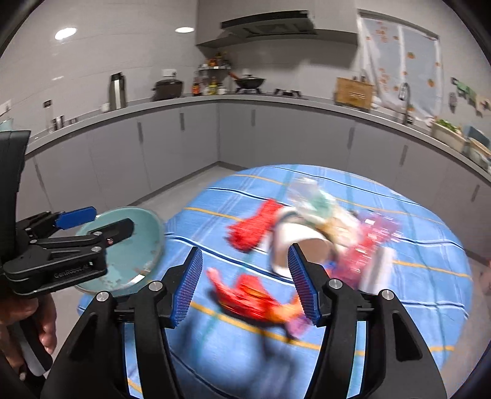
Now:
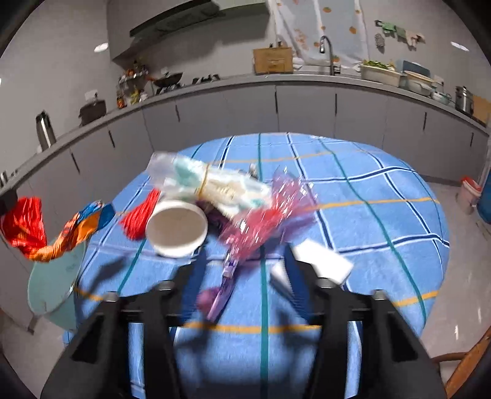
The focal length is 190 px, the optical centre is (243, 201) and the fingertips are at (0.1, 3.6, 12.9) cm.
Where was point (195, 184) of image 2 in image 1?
[325, 214]
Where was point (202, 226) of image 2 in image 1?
[323, 256]
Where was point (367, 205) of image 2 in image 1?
[428, 270]
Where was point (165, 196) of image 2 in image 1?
[293, 216]
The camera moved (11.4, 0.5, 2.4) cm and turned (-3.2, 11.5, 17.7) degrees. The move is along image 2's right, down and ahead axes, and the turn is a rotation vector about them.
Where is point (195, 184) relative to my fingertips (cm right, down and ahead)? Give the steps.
Same point in image 1: (325, 214)
Lens distortion: too large to triangulate
Depth ≈ 19.1 cm
Right of the camera = (x − centre x) × depth / focal length = (195 − 243) × 19.1 / 190 = -4.8 cm
Down from the camera = (y − centre y) × depth / focal length = (184 − 201) × 19.1 / 190 = -1.7 cm
Offset = (right, down, depth) − fingertips = (-4.8, -1.7, 19.1) − (0.1, 3.6, 12.9) = (-4.9, -5.3, 6.2) cm
If I closed now, would that point be between the fingertips? no
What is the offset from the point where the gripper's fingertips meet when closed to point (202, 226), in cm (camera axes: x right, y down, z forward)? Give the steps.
Same point in image 1: (323, 256)
Lens distortion: too large to triangulate
Depth ≈ 20.9 cm
Right of the camera ≈ -4.5 cm
Down from the camera ≈ 2.9 cm
Offset = (right, down, depth) − fingertips = (-4.5, 2.9, 20.9) − (0.1, 3.6, 12.9) = (-4.6, -0.7, 8.0) cm
If I closed now, would that point be between the fingertips? no
